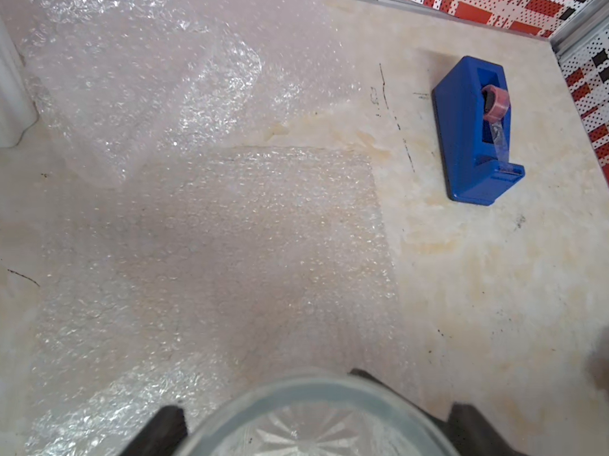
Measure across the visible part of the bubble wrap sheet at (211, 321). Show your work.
Actual size ≈ 29.6 cm
Edge pixels: (35, 361), (394, 281)
Size in pixels = √((394 − 35)² + (361 − 281)²) = 368 px
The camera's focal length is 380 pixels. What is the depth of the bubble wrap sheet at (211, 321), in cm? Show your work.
Distance from the camera = focal length × actual size ÷ size in pixels = 380 × 29.6 ÷ 368 = 30.6 cm
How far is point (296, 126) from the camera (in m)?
0.40
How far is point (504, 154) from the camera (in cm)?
42.2
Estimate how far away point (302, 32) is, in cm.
37.9
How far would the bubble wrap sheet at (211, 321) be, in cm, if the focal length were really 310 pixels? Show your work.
Distance from the camera = focal length × actual size ÷ size in pixels = 310 × 29.6 ÷ 368 = 24.9 cm
